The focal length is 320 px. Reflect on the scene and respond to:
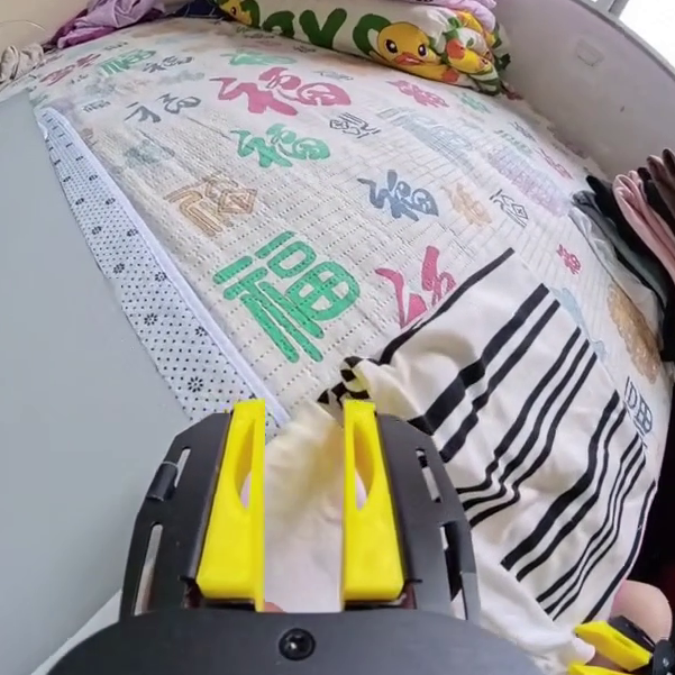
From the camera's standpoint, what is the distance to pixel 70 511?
0.372ft

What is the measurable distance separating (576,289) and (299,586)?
44.4cm

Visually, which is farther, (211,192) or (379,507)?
(211,192)

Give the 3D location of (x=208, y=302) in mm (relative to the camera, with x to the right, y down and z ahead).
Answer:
(-90, -27, 212)

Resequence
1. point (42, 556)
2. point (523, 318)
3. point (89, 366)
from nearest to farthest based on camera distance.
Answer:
point (42, 556)
point (89, 366)
point (523, 318)

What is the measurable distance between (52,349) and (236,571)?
0.21 metres

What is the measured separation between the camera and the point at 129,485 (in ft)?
0.44

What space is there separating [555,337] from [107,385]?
368mm

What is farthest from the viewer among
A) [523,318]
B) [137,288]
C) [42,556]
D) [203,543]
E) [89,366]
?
[523,318]

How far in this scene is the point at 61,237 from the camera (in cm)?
20.8

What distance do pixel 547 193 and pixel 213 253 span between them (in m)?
0.55

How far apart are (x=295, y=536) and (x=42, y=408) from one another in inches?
7.01

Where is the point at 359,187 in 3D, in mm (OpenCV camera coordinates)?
(25, -155, 311)

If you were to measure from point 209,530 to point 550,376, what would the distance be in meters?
0.28

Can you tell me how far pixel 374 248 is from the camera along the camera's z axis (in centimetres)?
27.2

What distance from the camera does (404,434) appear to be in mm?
101

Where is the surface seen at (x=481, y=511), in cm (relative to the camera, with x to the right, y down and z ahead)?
(9.6, 10.7, 17.1)

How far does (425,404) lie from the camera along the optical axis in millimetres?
171

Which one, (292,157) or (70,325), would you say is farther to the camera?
(292,157)

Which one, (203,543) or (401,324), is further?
(401,324)

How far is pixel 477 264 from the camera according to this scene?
0.997 ft

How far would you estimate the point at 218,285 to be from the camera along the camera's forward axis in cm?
22.0

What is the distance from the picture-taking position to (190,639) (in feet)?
0.11
